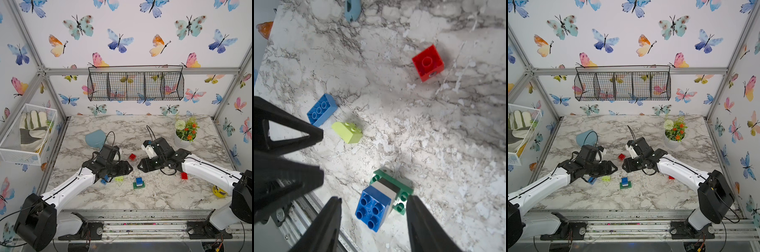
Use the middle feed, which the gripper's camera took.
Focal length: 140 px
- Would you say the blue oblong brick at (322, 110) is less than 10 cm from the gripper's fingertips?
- No.
